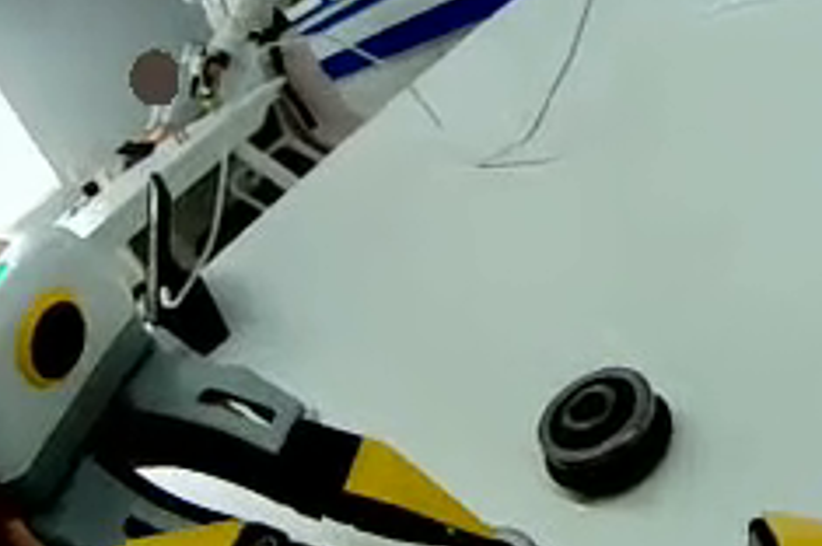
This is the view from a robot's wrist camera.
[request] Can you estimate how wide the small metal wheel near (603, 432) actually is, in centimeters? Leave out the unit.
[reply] 4.1
